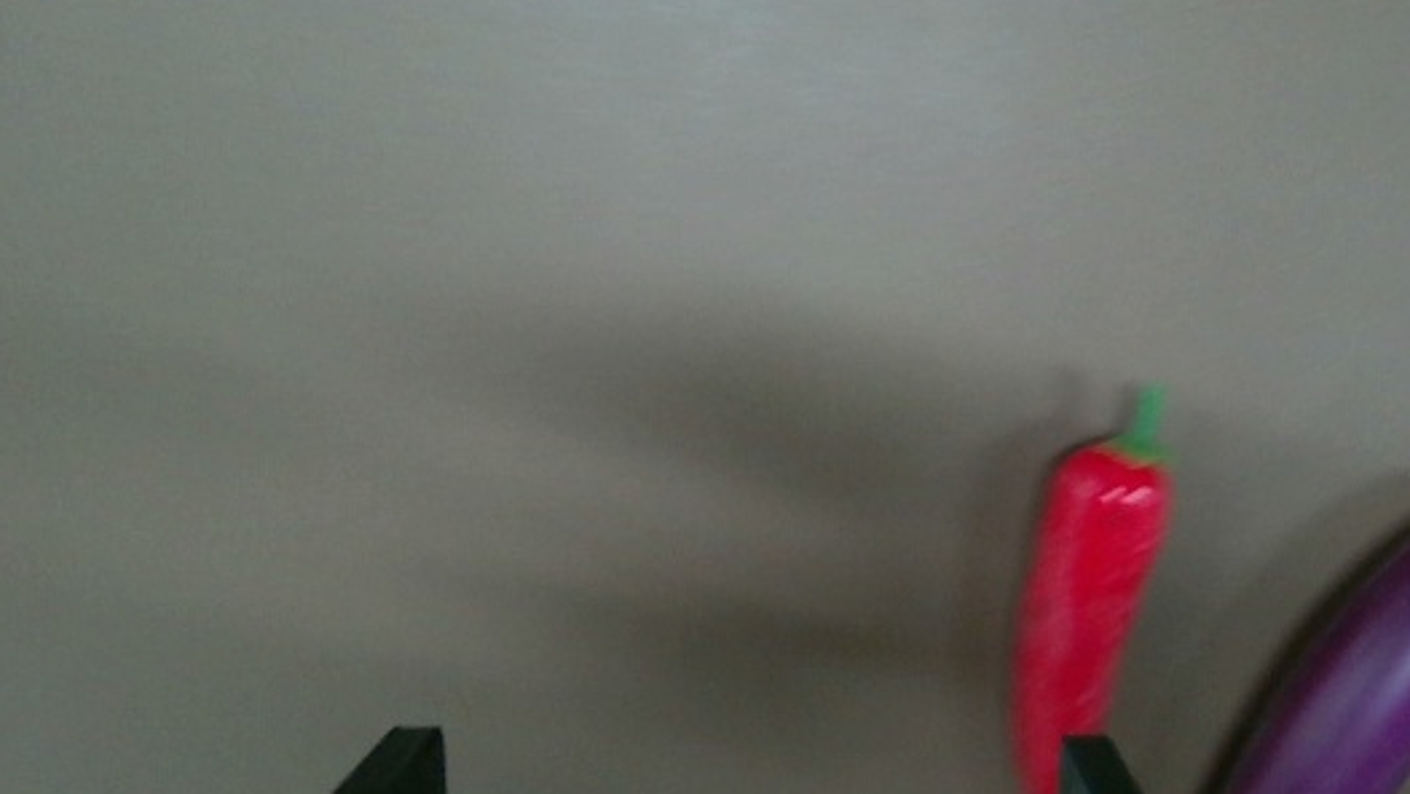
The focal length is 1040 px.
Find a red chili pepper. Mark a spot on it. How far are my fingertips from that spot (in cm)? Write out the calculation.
Where the fingertips would meet: pixel (755, 753), depth ≈ 16.4 cm
Red chili pepper: pixel (1108, 497), depth ≈ 28.4 cm
Forward = object depth − fingertip depth = 28.4 − 16.4 = 12.0 cm
Right of the fingertips ≈ 8.9 cm
Down from the fingertips ≈ -2.5 cm
Distance = √(forward² + right² + down²) = √(12.0² + 8.9² + (-2.5)²) = 15.1 cm
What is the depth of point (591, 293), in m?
0.293
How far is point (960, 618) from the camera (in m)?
0.311
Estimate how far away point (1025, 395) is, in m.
0.301
